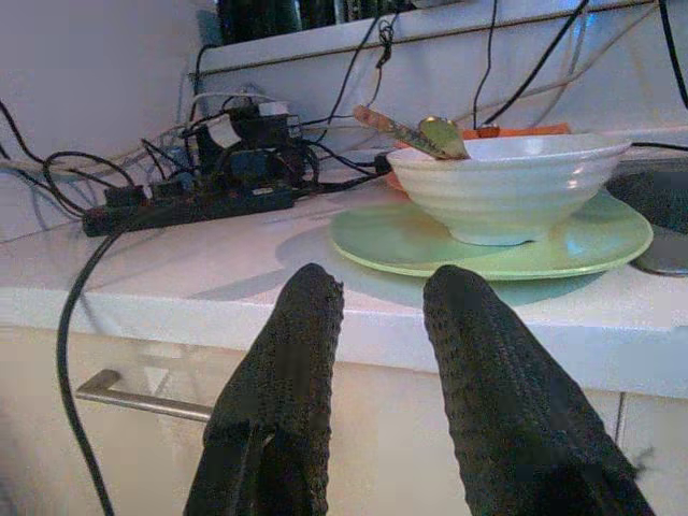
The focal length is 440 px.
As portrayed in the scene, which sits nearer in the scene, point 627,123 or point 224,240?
point 224,240

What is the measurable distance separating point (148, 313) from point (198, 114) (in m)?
0.591

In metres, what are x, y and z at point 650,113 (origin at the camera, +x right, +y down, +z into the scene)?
(0.417, -0.200, 0.589)

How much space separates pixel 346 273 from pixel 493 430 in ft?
0.773

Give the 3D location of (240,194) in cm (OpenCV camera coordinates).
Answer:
(-12.8, -7.9, 52.5)

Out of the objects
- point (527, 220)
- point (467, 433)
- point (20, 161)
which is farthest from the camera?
point (20, 161)

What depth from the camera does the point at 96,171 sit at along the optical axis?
613 millimetres

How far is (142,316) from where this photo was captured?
1.016 ft

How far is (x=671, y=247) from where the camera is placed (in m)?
0.278

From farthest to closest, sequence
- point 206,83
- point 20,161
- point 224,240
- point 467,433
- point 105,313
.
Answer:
point 206,83 → point 20,161 → point 224,240 → point 105,313 → point 467,433

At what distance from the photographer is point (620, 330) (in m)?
0.204

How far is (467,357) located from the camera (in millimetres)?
72

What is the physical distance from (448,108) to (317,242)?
0.407 meters

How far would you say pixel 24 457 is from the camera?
1.572 ft

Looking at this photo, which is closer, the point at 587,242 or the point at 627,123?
the point at 587,242

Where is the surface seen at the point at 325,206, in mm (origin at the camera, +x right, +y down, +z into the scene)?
(-26, -63, 528)

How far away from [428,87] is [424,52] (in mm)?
51

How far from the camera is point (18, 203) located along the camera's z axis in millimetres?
530

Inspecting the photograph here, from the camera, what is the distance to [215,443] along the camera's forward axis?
0.061 metres

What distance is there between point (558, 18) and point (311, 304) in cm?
65.7

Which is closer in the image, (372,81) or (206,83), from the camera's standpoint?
(372,81)

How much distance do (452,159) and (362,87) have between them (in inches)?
19.97

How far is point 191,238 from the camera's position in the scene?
1.482ft
